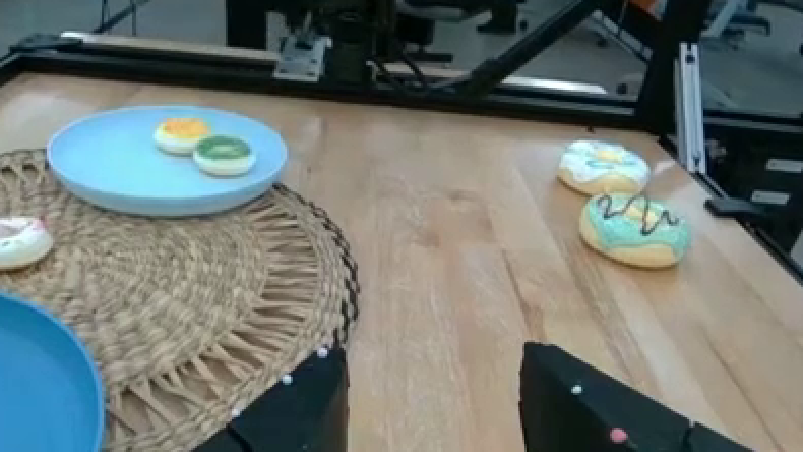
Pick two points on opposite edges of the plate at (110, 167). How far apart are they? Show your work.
Real size ≈ 17.9 cm
Edges: (47, 160), (285, 160)
Size in the image = 285 − 47 = 238 px
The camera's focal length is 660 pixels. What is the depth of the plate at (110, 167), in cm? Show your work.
Distance = focal length × real size ÷ size in the image = 660 × 17.9 ÷ 238 = 49.6 cm
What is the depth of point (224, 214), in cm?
48.8
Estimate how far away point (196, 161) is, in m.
0.531
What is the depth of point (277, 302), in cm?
40.3
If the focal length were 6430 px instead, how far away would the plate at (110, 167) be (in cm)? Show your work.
Distance = focal length × real size ÷ size in the image = 6430 × 17.9 ÷ 238 = 483.6 cm
